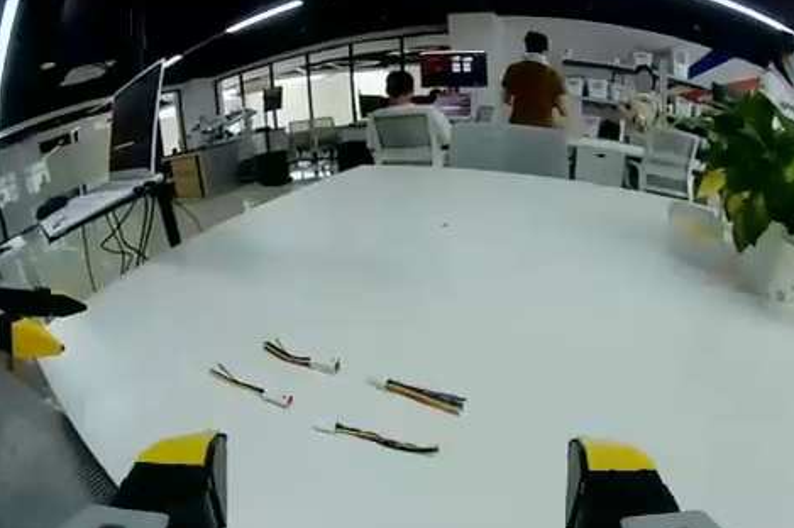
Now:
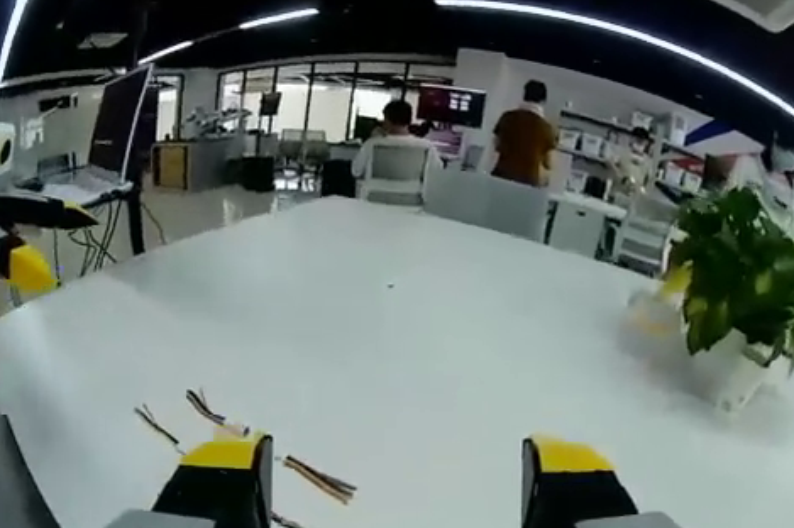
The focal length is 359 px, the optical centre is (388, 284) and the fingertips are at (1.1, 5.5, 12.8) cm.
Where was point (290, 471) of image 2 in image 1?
[392, 394]
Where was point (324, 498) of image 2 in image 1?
[435, 414]
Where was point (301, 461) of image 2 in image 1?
[403, 383]
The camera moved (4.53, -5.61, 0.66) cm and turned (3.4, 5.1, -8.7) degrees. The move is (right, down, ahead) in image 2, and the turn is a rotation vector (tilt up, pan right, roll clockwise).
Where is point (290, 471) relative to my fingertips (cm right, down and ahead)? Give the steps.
Match in image 1: (392, 394)
Lens distortion: too large to triangulate
Estimated depth: about 27.3 cm
Right of the camera: about -8.6 cm
Down from the camera: about 16.2 cm
From the fingertips = (right, down, depth) - fingertips = (-8.6, 16.2, 27.3) - (1.1, 5.5, 12.8) = (-9.7, 10.7, 14.5) cm
If I closed now, would that point be between the fingertips? no
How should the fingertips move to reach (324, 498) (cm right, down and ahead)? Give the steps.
Match in image 1: (435, 414)
Lens distortion: too large to triangulate
Estimated depth: about 25.4 cm
Right of the camera: about -5.3 cm
Down from the camera: about 17.6 cm
From the fingertips = (right, down, depth) - fingertips = (-5.3, 17.6, 25.4) - (1.1, 5.5, 12.8) = (-6.4, 12.1, 12.6) cm
If I closed now, would that point be between the fingertips? no
